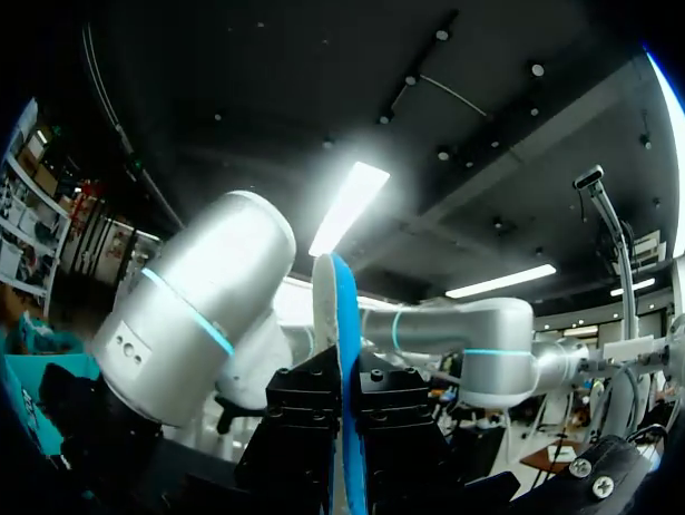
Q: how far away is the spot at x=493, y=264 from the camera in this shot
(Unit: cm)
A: approx. 290.3 cm
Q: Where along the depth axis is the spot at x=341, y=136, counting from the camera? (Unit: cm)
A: approx. 182.7 cm
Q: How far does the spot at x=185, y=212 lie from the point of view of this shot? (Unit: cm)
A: approx. 329.9 cm
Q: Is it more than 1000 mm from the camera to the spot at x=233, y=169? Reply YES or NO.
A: YES
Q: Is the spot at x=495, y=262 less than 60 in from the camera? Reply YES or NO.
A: NO
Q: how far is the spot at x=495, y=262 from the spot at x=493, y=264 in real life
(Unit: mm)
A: approx. 62 mm
